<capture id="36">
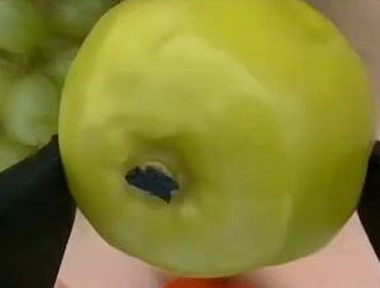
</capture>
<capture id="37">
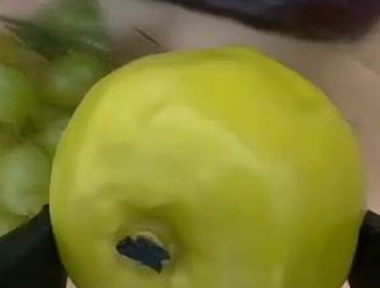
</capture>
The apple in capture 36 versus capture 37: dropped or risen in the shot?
risen
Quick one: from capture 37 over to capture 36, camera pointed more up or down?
down
